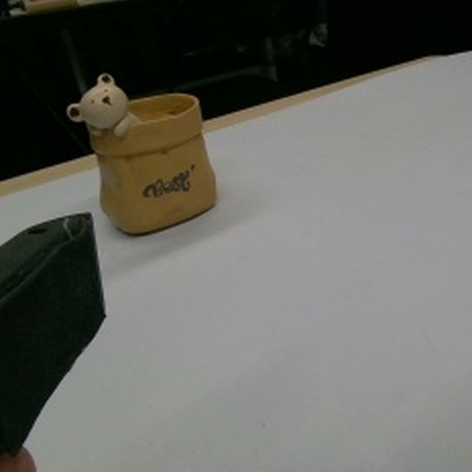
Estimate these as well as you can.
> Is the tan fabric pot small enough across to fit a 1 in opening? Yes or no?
no
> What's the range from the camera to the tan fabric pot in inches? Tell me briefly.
Around 11.4 in.
